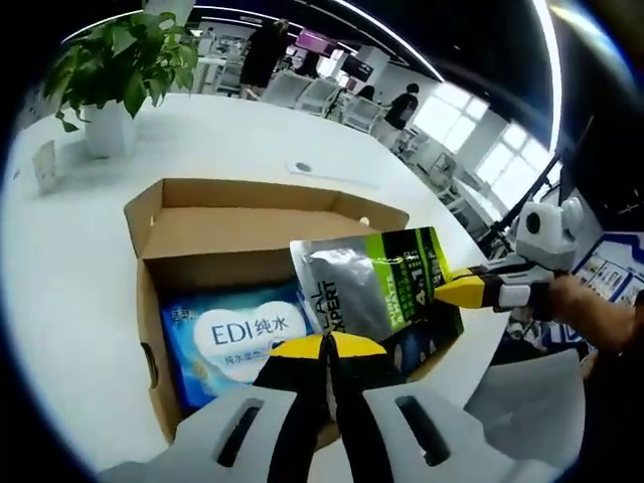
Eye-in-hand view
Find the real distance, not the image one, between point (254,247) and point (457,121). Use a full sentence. Measured in 3D, the distance from point (254,247) to point (457,121) is 226.1 inches.
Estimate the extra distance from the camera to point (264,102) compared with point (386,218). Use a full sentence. Seen from the camera, point (264,102) lies further off than point (386,218) by about 52.3 inches.
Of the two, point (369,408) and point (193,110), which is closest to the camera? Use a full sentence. Measured from the camera, the closer of point (369,408) and point (193,110) is point (369,408).
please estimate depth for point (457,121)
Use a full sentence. In this image, the depth of point (457,121) is roughly 155.2 inches.
